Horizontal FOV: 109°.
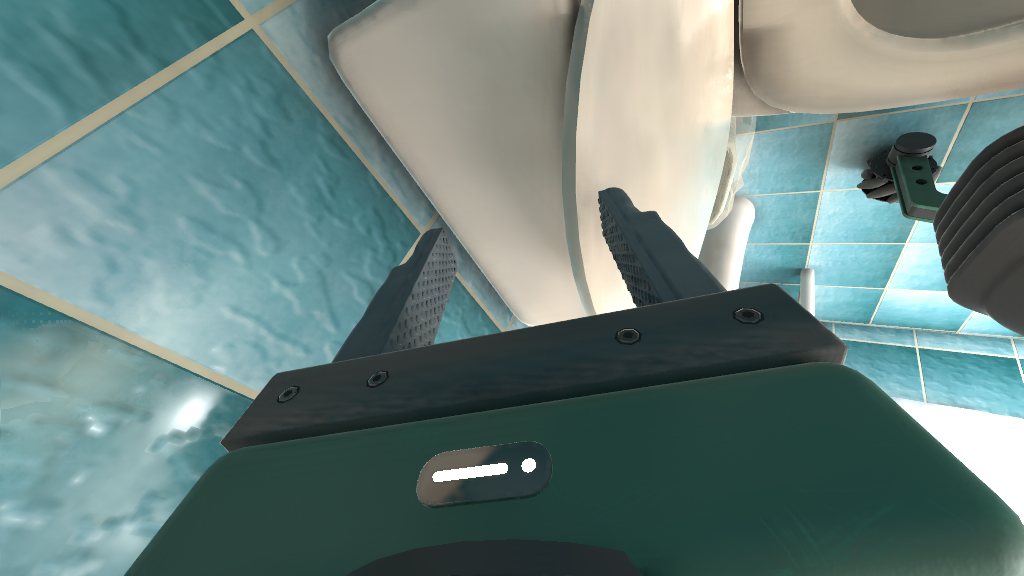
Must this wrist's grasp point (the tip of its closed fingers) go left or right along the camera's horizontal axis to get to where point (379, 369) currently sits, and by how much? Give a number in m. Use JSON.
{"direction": "left", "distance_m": 0.034}

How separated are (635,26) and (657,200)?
0.118m

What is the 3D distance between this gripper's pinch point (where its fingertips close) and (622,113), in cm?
9.8

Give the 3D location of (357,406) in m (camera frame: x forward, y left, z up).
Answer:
(0.070, 0.029, -0.023)

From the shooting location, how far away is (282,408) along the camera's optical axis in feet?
0.246

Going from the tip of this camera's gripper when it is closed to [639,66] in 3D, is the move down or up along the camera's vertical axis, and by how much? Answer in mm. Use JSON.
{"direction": "up", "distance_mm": 107}

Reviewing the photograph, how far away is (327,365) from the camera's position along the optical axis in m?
0.084

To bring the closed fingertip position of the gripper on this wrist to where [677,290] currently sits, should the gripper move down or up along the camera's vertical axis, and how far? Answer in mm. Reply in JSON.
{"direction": "down", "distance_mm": 29}

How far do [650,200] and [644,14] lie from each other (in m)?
0.114

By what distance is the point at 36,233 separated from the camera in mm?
179

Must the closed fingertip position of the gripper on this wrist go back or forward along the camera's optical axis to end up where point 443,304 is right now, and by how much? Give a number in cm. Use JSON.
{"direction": "back", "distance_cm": 2.4}

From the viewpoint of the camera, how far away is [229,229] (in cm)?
24.3

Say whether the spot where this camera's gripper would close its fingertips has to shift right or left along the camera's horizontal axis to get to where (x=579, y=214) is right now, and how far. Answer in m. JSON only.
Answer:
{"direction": "right", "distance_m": 0.029}

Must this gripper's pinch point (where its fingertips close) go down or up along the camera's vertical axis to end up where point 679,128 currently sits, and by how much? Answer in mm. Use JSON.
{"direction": "up", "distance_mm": 106}

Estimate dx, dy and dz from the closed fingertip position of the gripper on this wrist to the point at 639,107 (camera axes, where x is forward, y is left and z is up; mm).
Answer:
(49, -75, 86)

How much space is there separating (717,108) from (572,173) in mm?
351

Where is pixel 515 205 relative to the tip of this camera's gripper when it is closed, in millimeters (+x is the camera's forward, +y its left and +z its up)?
(135, 3, 43)

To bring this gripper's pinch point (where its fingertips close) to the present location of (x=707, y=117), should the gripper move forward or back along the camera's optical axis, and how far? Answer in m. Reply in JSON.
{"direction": "forward", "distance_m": 0.206}

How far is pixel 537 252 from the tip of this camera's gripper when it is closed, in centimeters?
17.9

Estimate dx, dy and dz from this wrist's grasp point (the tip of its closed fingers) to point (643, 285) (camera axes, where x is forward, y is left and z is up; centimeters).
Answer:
(-7.6, -3.2, -2.7)
